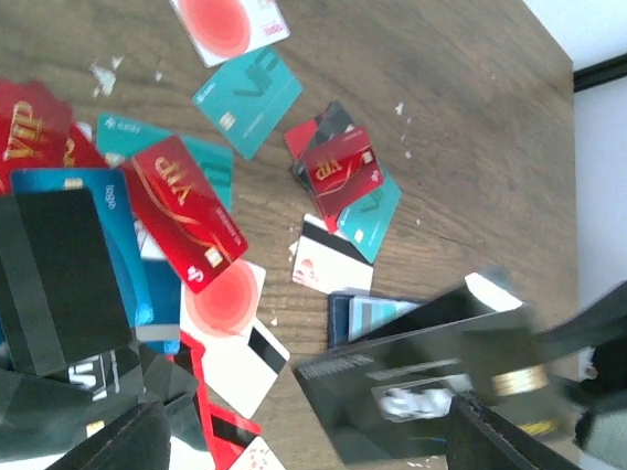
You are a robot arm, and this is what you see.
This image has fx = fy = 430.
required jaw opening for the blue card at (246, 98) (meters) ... 0.05
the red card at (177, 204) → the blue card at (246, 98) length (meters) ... 0.10
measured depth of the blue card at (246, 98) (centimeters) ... 30
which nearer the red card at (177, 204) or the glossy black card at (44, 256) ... glossy black card
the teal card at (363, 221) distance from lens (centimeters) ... 37
